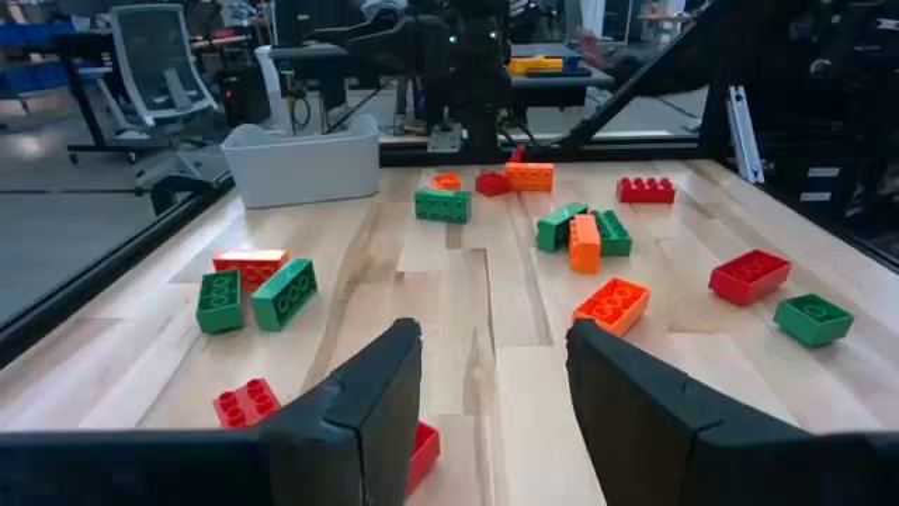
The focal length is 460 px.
- If an outpainting tool extended the scene outward past the small green block @ [219, 308], away from the orange block @ [615, 304], which border would grow, left or right?
- Left.
- Trading the positions of the orange block @ [615, 304] and the red block @ [750, 276], which of them, the orange block @ [615, 304] or the red block @ [750, 276], moves to the left?
- The red block.
- If I tell you to grab whichever is farther left in the image, which do you take, the small green block @ [219, 308] or the red block @ [750, 276]?
- The small green block.
